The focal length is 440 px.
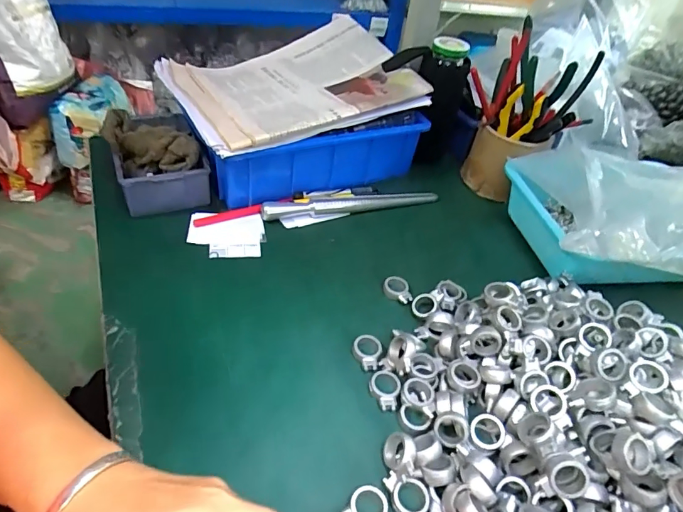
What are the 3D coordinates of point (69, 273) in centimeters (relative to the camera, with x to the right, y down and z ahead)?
(-89.3, 5.7, 143.8)

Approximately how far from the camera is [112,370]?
354 millimetres

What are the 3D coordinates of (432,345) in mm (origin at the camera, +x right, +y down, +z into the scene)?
(86, 85, 415)

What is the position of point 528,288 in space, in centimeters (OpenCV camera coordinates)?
(18.4, 3.2, 43.0)

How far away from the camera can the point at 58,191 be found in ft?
5.918

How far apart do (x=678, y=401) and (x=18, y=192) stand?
211.5 centimetres

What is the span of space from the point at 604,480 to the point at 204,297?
1.194 feet

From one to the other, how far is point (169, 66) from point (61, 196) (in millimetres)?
1533

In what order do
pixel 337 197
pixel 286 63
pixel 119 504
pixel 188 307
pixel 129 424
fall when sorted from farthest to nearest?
1. pixel 286 63
2. pixel 337 197
3. pixel 188 307
4. pixel 129 424
5. pixel 119 504

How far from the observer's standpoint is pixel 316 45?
61.4 cm

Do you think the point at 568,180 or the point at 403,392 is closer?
the point at 403,392

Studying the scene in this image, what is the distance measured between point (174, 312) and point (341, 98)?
0.322m

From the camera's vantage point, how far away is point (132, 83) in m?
2.064

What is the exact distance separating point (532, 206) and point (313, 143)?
0.886 feet

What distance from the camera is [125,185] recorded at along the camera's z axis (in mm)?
464

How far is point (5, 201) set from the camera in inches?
68.32

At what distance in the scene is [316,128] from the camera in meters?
0.498

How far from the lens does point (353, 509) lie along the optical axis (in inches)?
11.67

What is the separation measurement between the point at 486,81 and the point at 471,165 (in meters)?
0.173

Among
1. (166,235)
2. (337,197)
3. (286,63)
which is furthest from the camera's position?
(286,63)

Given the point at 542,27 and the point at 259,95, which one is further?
the point at 542,27

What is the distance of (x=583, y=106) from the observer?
61.1 centimetres
